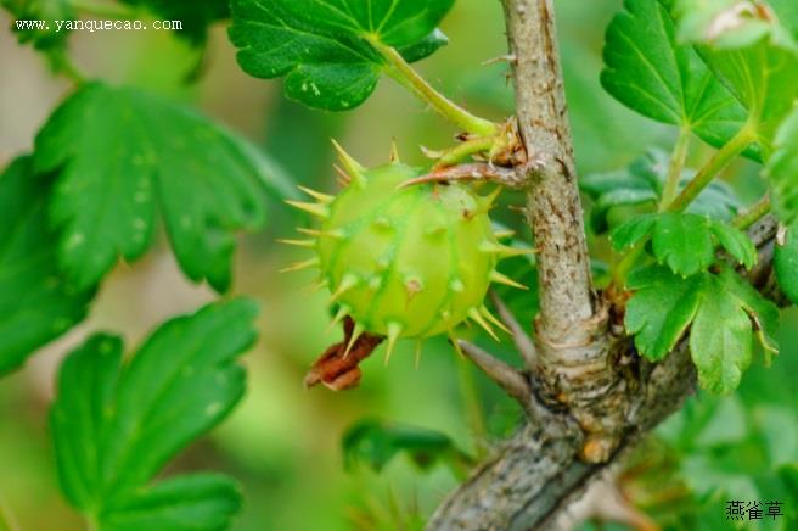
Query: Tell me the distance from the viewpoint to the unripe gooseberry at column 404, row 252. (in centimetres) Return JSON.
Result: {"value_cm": 12.9}
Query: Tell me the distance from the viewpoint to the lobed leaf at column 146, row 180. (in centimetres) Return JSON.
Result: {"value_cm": 18.2}
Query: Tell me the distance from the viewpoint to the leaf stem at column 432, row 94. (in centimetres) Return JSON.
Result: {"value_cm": 13.1}
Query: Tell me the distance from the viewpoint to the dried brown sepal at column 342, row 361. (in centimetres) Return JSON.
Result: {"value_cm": 13.9}
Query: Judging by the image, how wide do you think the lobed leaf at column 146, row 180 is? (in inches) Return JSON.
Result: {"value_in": 1.0}
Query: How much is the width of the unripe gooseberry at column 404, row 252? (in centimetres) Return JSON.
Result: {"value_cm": 1.3}
